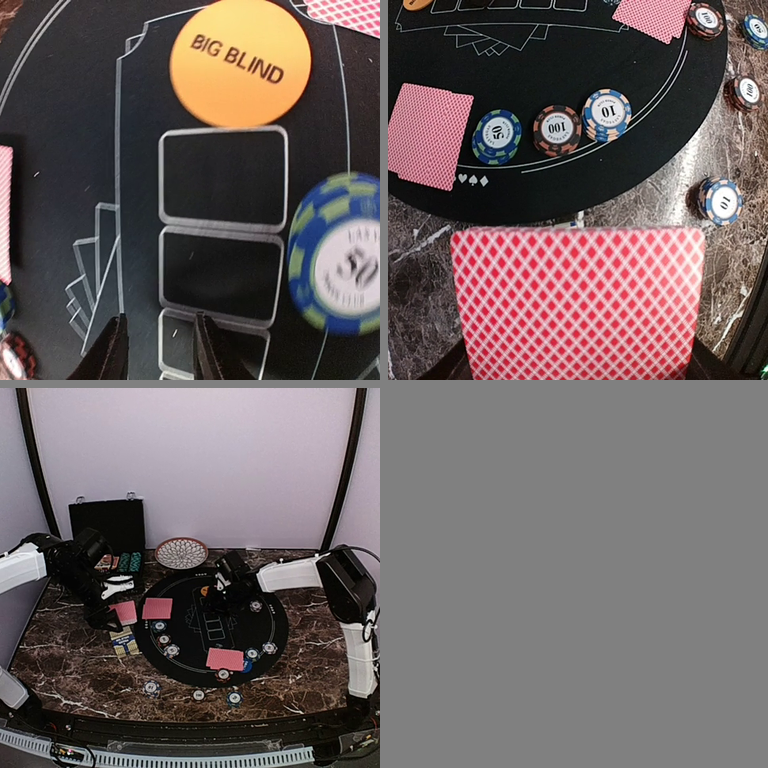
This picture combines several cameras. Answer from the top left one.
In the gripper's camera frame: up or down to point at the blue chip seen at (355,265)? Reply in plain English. Up, toward the blue chip seen at (355,265).
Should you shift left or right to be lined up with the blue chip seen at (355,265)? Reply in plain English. Right, that's it.
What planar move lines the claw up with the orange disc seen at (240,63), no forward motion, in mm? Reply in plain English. About 26 mm to the right and 90 mm up.
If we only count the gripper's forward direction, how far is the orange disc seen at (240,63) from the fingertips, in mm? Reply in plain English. Roughly 27 mm.
